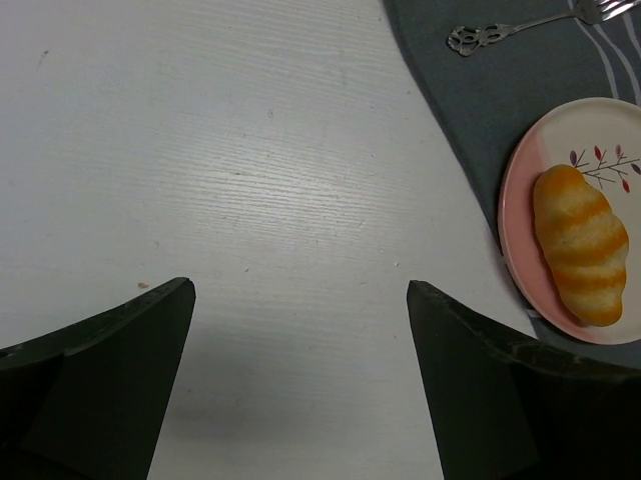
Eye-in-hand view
Along the tool axis, the plate @ 588,134 sits beyond the tool tip by 20.6 centimetres.
From the hand's current position, the fork @ 466,40 is to the right.
The depth of the placemat @ 488,95 is 32.2 centimetres.
The golden bread roll @ 584,240 sits 25.2 centimetres from the gripper's fingertips.
Counting only the direction the gripper points, the fork @ 466,40 is ahead of the jaw tips by 25.1 centimetres.
The horizontal offset in the image from the tool tip to the placemat @ 488,95 is 14.8 centimetres to the right.
